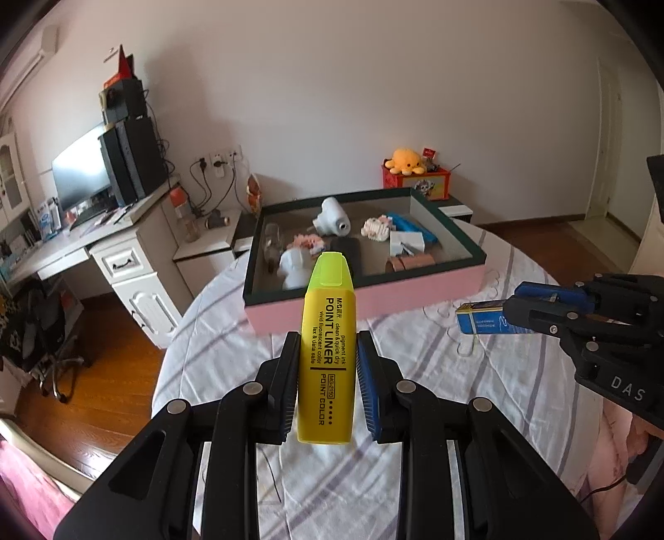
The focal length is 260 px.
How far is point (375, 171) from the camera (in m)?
1.30
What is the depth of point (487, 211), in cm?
156.5
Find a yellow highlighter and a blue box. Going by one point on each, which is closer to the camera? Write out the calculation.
Yellow highlighter: at (329, 344), depth ≈ 10.7 cm
Blue box: at (483, 320), depth ≈ 14.3 cm
Comparison: 10.7 < 14.3
Closer: yellow highlighter
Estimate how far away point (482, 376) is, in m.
0.20
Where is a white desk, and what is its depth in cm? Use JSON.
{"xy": [124, 253], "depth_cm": 76.7}
